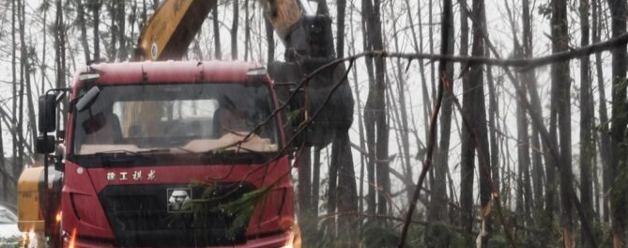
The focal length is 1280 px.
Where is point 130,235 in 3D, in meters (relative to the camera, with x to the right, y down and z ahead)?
(-1.68, 1.02, 11.79)

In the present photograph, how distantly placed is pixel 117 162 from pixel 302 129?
28.0ft

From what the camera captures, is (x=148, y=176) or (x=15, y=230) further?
(x=15, y=230)

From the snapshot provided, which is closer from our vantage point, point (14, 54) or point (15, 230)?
point (15, 230)

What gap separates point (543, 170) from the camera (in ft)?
110

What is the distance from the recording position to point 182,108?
40.8 ft

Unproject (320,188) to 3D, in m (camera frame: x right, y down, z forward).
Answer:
(0.17, 1.63, 32.44)

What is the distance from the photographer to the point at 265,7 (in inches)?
557

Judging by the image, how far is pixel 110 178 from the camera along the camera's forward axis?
11.8 metres

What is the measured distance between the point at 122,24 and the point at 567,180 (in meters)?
26.3

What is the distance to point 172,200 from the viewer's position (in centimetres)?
1167

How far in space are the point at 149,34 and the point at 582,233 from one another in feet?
23.4

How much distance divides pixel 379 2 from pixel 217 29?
27.9 ft

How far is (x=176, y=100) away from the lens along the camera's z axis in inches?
488

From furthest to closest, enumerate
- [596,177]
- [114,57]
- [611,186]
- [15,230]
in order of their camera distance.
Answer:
[114,57] → [15,230] → [596,177] → [611,186]

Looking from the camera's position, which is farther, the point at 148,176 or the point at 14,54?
the point at 14,54

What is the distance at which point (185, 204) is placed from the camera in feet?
13.8

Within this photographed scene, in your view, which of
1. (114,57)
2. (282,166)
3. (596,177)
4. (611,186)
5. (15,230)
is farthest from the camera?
(114,57)

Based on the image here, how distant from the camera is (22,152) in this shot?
50610 millimetres

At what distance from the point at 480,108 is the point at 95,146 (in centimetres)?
902

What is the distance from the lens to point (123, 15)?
41.0 m

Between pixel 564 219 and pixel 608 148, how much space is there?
3.63 ft

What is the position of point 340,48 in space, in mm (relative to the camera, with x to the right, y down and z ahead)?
(569, -1634, 27578)
